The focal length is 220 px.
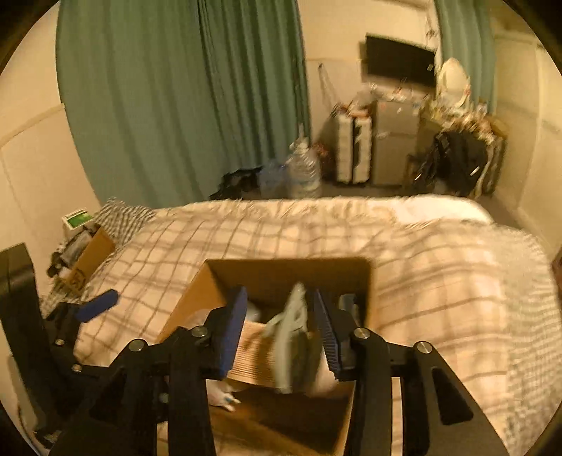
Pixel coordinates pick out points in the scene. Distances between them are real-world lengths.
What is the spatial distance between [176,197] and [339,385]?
1489 mm

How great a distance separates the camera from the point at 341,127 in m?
1.502

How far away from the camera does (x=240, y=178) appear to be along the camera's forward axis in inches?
83.33

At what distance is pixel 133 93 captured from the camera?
0.794 meters

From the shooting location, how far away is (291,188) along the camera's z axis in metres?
1.683

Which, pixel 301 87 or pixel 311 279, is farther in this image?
pixel 301 87

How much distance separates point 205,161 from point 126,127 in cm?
96.1

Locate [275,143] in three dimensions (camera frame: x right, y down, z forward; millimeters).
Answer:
(-50, -939, 2074)

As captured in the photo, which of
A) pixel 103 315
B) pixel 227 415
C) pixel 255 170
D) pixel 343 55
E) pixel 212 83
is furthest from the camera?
pixel 255 170

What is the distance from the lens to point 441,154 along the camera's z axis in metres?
0.917

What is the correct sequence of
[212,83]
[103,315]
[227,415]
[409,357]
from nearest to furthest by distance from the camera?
1. [409,357]
2. [227,415]
3. [103,315]
4. [212,83]

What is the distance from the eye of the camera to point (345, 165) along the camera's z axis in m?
1.718

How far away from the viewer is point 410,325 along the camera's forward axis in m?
0.208

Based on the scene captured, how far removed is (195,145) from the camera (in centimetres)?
157.3

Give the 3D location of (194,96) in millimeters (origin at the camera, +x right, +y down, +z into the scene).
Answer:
(-724, -1171, 1456)

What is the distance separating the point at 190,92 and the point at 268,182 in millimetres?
1058

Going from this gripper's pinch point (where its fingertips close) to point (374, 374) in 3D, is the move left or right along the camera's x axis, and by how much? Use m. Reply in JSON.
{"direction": "right", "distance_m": 0.029}

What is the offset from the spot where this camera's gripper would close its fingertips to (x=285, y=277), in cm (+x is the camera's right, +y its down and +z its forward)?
(0.5, 1.3, 12.0)

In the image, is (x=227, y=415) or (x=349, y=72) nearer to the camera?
(x=227, y=415)

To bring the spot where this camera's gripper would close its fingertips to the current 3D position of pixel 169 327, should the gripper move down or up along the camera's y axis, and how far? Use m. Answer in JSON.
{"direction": "down", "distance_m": 0.073}

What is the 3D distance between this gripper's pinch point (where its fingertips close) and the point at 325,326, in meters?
0.043

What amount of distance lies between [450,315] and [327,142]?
6.864 ft

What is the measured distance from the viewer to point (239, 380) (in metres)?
0.180

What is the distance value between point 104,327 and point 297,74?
2.214 metres

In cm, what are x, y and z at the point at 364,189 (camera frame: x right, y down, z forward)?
(72.7, -39.6, 176.3)

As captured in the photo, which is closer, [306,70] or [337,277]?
[337,277]

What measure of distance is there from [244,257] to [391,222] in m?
0.388
